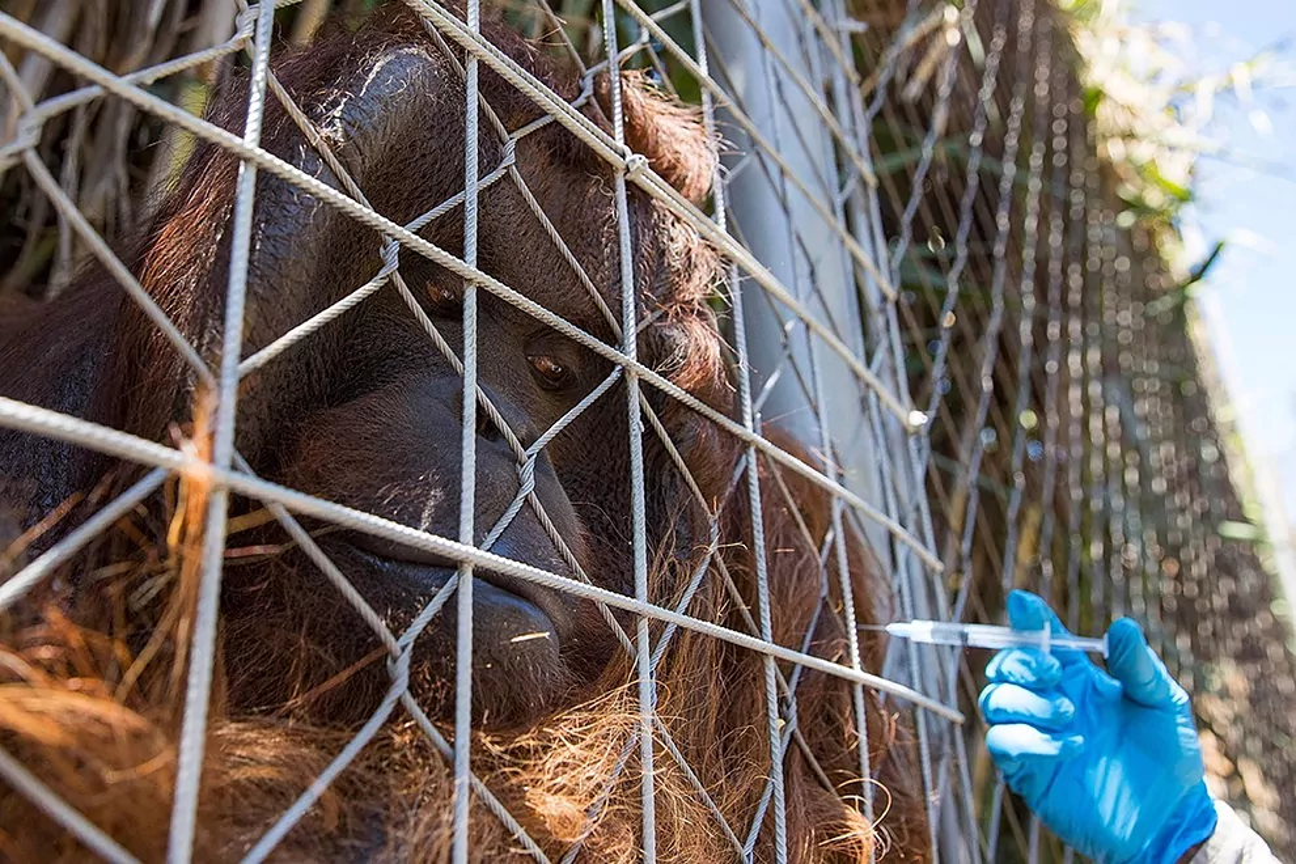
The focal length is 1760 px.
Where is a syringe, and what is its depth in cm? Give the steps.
Pixel: (991, 636)
Opposite edges: (886, 629), (1106, 644)
Size in the image = sqrt((1106 - 886)^2 + (644 - 629)^2) = 221 px
Actual size ≈ 11.0 cm
Distance from the camera = focal length * actual size / size in the image = 1760 * 11.0 / 221 = 87.6 cm
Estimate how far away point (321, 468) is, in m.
0.682
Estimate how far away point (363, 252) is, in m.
0.700
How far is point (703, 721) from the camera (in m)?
0.755
